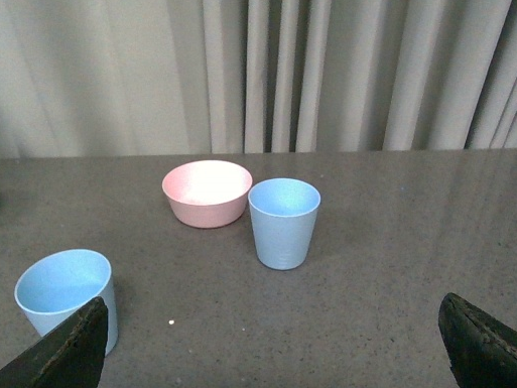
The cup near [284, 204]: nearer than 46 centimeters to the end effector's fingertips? Yes.
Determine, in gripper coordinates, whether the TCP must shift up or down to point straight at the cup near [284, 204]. Down.
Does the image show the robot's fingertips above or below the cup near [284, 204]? Below.
